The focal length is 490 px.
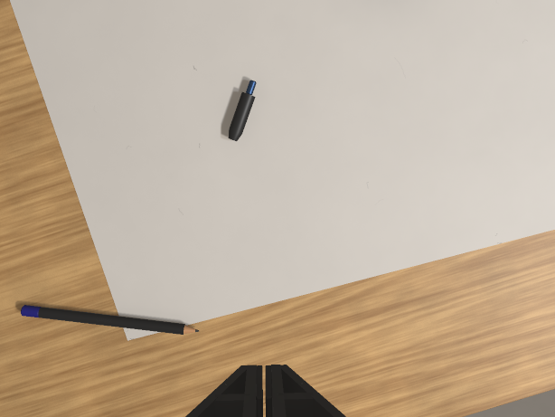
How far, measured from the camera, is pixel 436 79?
39.2 cm

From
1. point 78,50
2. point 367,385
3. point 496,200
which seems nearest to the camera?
point 78,50

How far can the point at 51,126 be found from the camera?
0.391 m

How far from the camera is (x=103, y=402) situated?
0.436 m

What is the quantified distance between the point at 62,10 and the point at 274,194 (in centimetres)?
21.6

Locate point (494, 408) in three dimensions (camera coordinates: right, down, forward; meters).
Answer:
(0.318, 0.292, 0.715)

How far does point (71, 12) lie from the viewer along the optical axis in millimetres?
376

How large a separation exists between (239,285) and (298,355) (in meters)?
0.083

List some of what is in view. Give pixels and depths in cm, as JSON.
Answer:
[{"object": "plug", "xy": [241, 112], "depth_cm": 38.2}, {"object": "pen", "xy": [106, 319], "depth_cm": 41.2}]

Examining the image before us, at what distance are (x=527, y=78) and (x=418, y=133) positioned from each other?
97 millimetres

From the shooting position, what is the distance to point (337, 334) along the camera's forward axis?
0.430 metres

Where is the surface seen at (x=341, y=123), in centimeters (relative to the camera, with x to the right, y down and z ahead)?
(5.2, -6.9, 39.6)

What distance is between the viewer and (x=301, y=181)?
15.91 inches

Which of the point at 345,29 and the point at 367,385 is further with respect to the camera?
the point at 367,385

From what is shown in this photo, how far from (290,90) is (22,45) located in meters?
0.210

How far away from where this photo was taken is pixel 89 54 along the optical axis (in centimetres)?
38.2

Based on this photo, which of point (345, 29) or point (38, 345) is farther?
point (38, 345)

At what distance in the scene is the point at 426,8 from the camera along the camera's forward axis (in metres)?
0.382
